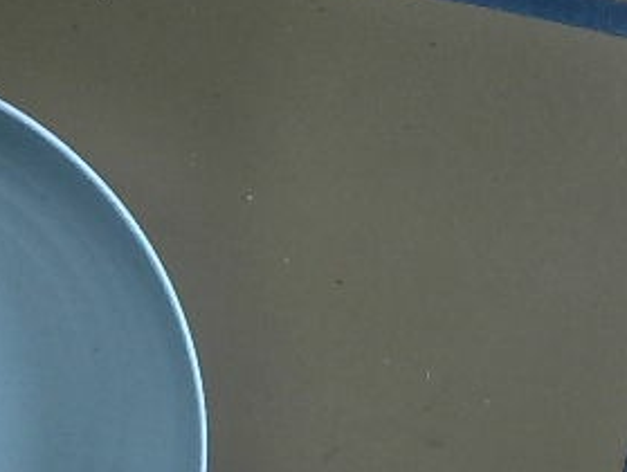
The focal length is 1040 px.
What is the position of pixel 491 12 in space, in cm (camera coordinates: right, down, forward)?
(5.2, -6.6, 30.9)

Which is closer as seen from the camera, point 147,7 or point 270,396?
point 147,7

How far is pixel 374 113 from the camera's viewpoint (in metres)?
0.315

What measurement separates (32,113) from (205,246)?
0.068 meters

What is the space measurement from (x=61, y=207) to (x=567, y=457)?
173 mm

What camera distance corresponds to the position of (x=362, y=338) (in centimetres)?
32.9

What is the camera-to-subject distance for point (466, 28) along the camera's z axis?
0.310 metres

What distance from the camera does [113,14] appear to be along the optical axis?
30.9cm

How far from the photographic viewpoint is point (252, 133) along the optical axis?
31.6cm

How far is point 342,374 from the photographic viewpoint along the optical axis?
0.331 m

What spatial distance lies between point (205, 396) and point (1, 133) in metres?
0.105

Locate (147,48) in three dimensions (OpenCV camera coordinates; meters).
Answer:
(-0.051, -0.057, 0.311)

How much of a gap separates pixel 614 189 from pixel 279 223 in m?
0.100

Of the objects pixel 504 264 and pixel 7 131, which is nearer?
pixel 7 131

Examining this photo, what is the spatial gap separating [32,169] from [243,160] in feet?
0.210

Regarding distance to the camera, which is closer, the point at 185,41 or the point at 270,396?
the point at 185,41

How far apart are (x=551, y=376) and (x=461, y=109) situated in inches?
3.41

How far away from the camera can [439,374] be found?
331 millimetres

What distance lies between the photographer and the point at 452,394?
13.08 inches

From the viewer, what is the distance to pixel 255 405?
0.334 metres

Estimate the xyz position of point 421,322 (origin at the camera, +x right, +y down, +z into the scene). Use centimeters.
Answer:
(3.3, 2.6, 32.8)
